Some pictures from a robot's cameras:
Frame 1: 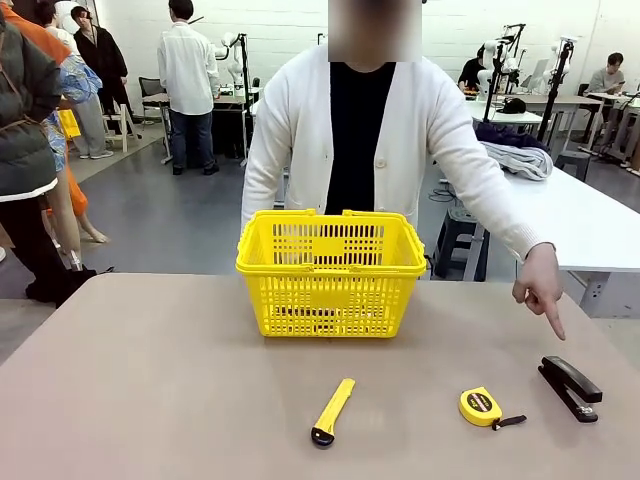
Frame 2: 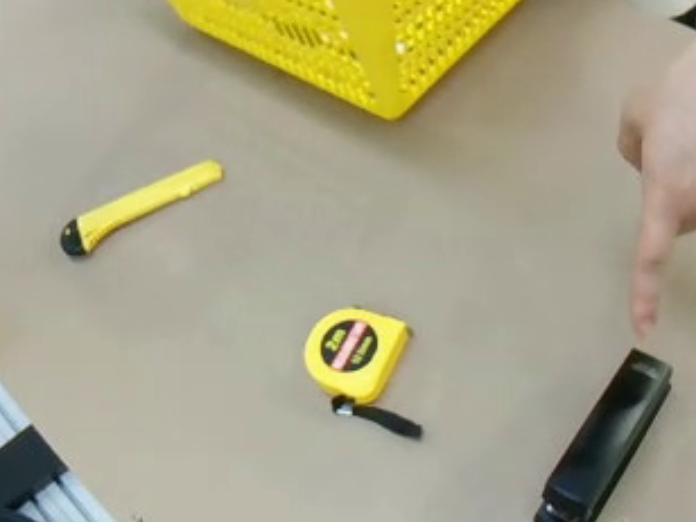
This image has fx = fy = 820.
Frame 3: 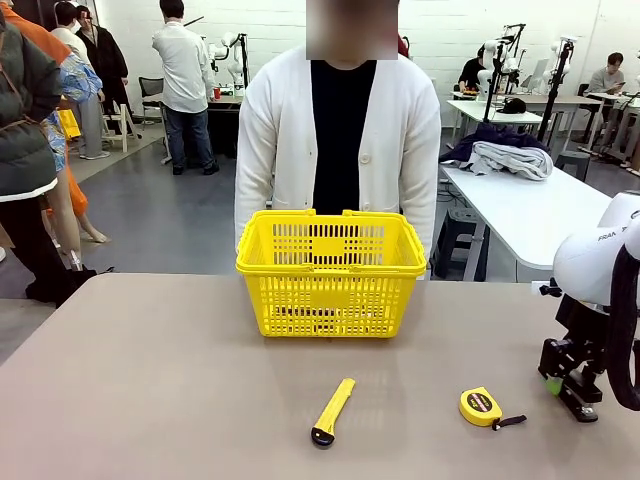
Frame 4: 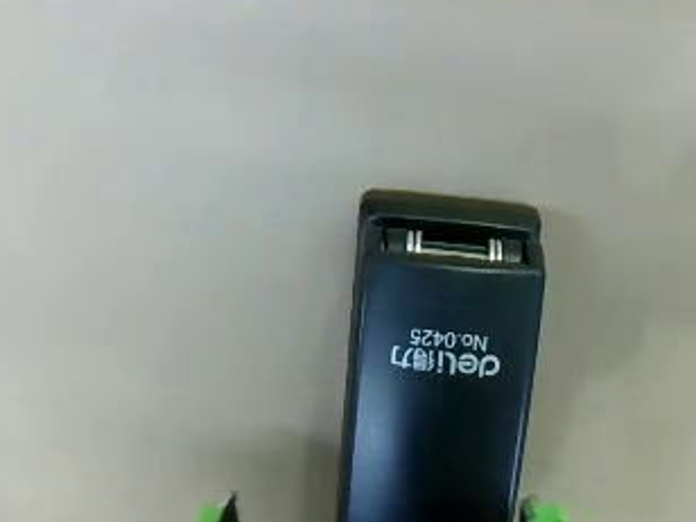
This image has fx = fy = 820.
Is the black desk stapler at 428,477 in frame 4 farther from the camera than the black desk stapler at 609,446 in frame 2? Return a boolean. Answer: False
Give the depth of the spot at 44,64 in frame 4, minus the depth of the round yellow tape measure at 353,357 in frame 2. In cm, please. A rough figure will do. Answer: -38 cm.
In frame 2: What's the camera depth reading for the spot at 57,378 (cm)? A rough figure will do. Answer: 59 cm.
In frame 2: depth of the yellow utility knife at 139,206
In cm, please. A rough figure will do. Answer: 65 cm.
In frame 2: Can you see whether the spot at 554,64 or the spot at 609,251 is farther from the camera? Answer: The spot at 554,64.
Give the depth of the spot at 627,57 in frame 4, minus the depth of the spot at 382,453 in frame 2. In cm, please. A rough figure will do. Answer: -37 cm.
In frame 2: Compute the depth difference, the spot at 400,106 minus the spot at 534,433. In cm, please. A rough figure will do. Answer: 14 cm.
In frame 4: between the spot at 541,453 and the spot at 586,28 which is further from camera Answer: The spot at 541,453.
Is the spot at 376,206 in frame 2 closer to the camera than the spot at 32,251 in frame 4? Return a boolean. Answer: False
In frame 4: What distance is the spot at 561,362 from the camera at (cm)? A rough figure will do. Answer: 16 cm.
